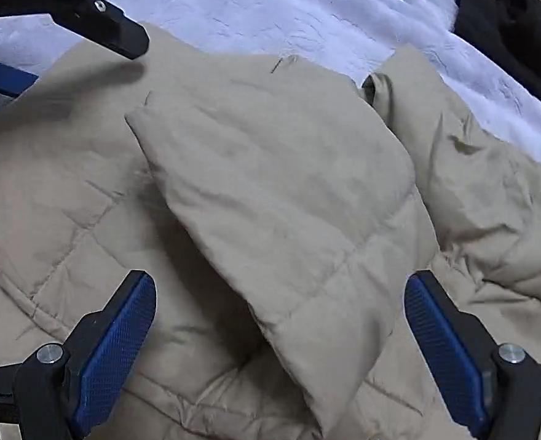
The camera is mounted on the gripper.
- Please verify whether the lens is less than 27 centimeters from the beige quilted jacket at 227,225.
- yes
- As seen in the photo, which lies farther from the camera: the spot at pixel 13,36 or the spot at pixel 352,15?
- Comparing the spot at pixel 13,36 with the spot at pixel 352,15, the object at greater depth is the spot at pixel 352,15.
